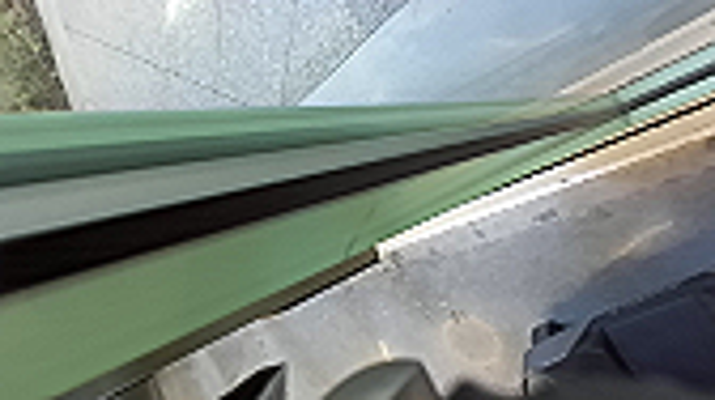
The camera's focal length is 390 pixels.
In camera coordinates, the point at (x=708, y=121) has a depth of 78.6 cm.
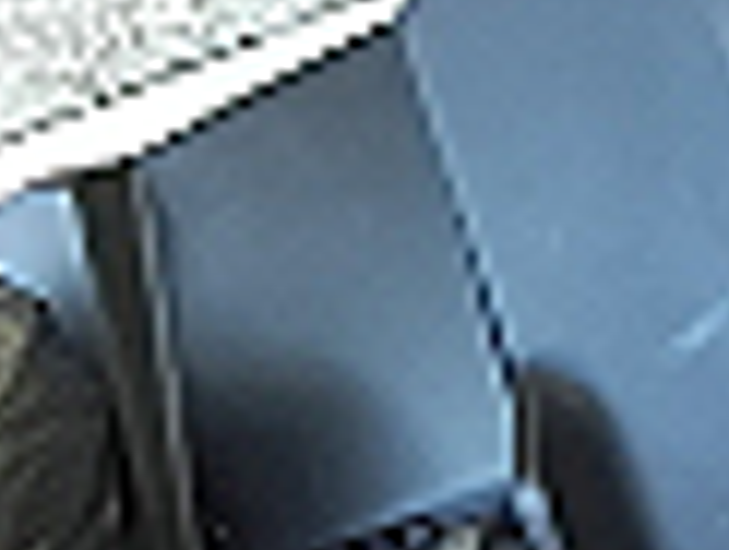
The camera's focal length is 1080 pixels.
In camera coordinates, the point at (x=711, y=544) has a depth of 37.7 cm.
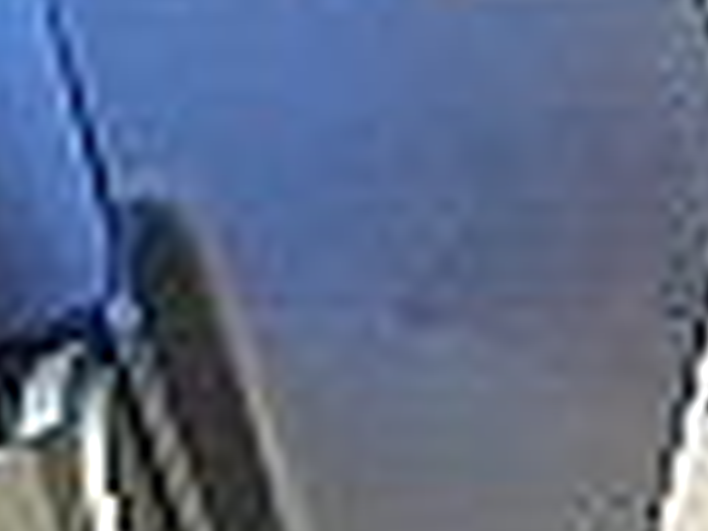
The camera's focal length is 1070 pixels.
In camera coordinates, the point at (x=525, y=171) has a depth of 39.3 cm.
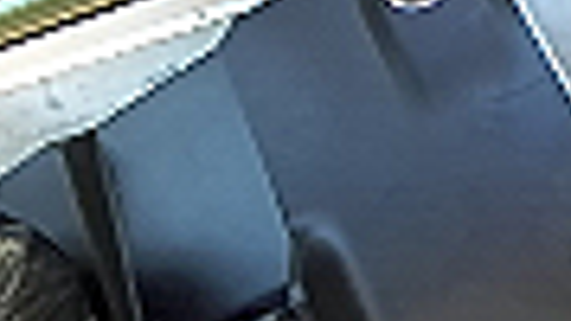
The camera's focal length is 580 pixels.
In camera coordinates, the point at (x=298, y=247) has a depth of 44.6 cm.
